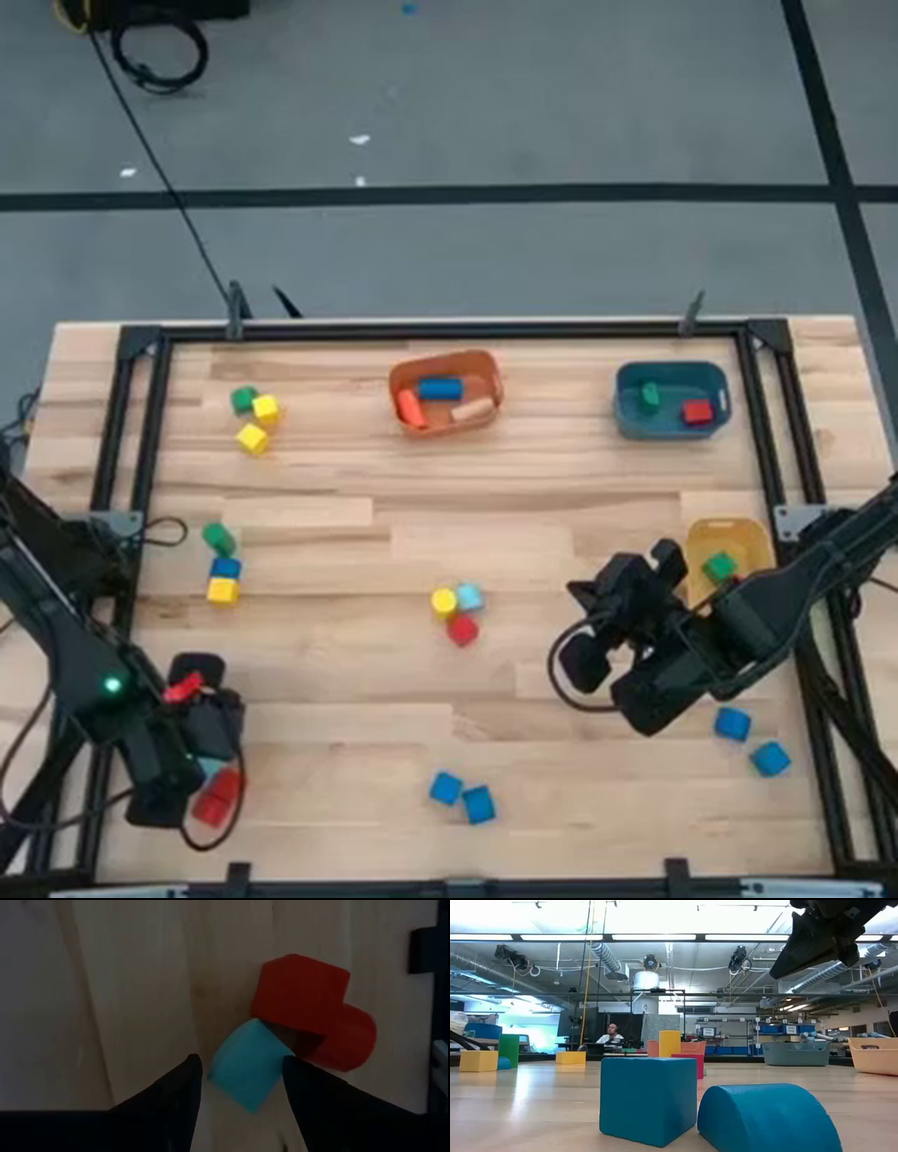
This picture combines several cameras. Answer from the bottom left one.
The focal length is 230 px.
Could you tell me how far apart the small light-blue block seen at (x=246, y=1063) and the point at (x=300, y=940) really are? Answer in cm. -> around 7.0 cm
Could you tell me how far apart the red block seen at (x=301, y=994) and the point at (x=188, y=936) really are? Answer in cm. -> around 5.9 cm
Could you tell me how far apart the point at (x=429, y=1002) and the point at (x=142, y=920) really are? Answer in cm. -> around 17.1 cm
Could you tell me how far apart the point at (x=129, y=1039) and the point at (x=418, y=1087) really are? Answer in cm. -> around 18.3 cm
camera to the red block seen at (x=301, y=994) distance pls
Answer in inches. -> around 3.8 in
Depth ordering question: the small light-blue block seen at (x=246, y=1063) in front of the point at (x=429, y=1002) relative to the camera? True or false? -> true
